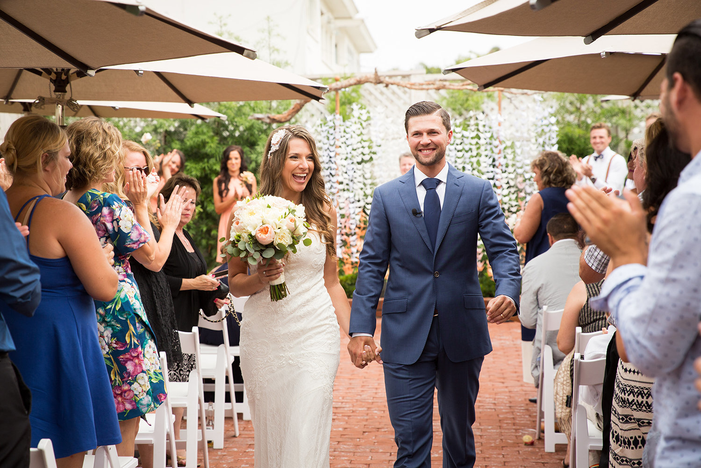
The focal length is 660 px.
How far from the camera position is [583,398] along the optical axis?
13.5ft

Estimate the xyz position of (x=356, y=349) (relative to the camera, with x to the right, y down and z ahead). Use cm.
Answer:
(4, 66, 373)

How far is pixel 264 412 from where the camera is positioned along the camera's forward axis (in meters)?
3.73

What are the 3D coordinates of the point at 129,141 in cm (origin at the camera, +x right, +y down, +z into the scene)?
(-167, -70, 496)

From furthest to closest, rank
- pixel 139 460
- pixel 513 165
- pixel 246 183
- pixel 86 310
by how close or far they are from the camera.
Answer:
1. pixel 513 165
2. pixel 246 183
3. pixel 139 460
4. pixel 86 310

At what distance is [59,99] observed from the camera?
5109 millimetres

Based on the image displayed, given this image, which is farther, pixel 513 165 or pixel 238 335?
pixel 513 165

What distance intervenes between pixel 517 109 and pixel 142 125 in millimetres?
7558

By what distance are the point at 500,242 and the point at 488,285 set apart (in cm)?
790

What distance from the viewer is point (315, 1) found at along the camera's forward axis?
2030 cm

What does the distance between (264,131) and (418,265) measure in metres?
9.92

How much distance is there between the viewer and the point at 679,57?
162 centimetres

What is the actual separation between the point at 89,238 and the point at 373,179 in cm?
1005

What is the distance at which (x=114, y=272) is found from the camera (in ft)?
10.4

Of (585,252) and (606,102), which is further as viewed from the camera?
(606,102)

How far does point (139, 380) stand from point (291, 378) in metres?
0.87

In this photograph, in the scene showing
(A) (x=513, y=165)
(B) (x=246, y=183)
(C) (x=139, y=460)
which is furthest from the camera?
(A) (x=513, y=165)

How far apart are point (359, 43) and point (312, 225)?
26221 mm

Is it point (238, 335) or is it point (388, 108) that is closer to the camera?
point (238, 335)

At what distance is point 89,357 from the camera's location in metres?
3.19

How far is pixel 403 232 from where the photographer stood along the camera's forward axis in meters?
3.83

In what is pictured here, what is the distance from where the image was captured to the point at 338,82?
12.5 m

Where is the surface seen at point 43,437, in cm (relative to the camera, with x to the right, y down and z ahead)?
(-140, 93, 299)
